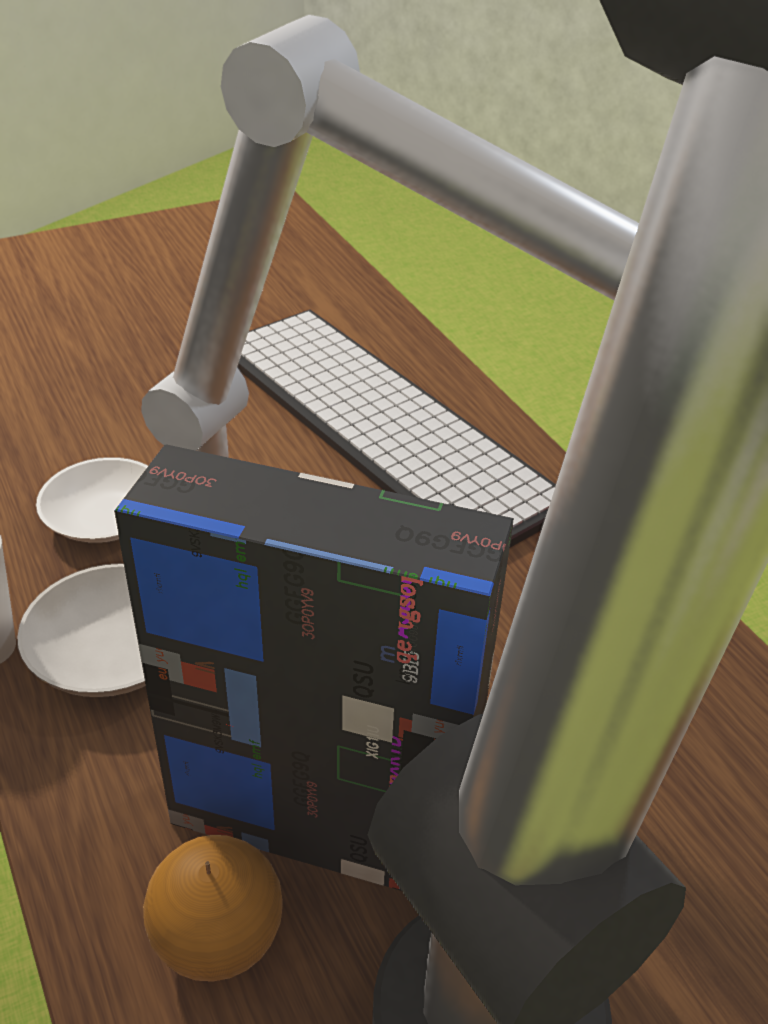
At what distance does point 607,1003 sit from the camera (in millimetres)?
600

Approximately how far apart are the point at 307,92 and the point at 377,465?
18.46 inches

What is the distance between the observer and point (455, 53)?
11.343 ft

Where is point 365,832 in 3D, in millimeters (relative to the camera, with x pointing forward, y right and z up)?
(652, -12, -200)

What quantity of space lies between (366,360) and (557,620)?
78.8 centimetres

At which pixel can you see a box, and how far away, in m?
[302, 644], 0.555 m

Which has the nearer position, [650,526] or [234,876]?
[650,526]

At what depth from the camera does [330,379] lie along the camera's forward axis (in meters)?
1.11

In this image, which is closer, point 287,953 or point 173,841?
point 287,953

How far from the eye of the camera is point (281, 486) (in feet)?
1.80

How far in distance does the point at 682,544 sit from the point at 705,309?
80 mm

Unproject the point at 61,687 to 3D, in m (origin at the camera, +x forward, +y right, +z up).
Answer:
(0.761, -0.235, -0.128)

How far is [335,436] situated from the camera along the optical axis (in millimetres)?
1036

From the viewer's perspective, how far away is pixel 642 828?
725 mm

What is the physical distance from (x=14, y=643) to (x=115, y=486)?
0.20 metres

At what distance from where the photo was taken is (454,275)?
3070 mm

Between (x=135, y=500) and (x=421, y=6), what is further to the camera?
(x=421, y=6)

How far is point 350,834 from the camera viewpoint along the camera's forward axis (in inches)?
25.92
